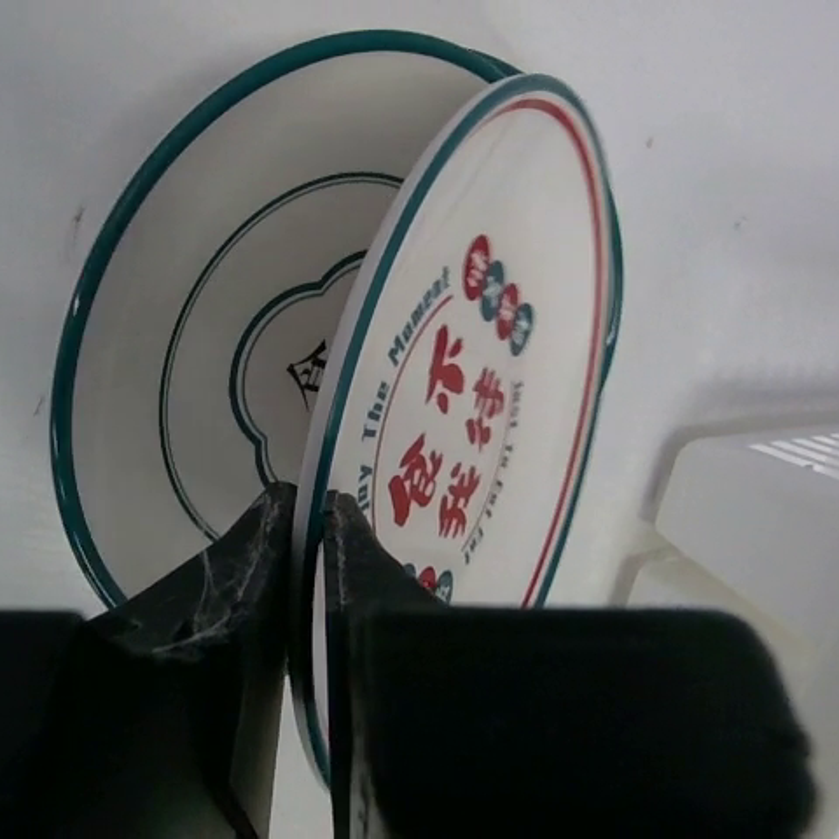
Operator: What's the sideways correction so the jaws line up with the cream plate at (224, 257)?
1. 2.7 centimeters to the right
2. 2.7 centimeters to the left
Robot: 2
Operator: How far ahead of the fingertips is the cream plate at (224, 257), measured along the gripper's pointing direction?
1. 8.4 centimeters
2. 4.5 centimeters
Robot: 1
